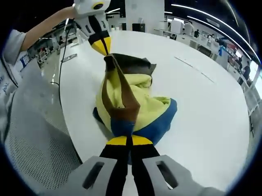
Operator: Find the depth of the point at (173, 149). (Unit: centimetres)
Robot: Around 13.7 centimetres.
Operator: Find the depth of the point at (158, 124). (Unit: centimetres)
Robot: Around 12.8 centimetres.
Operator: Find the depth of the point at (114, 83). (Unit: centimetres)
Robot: Around 18.4 centimetres.
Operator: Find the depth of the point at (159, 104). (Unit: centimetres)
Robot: Around 15.1 centimetres.
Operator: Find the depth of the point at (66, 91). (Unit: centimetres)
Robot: Around 25.3 centimetres.
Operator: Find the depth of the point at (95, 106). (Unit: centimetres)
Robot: Around 21.1 centimetres.
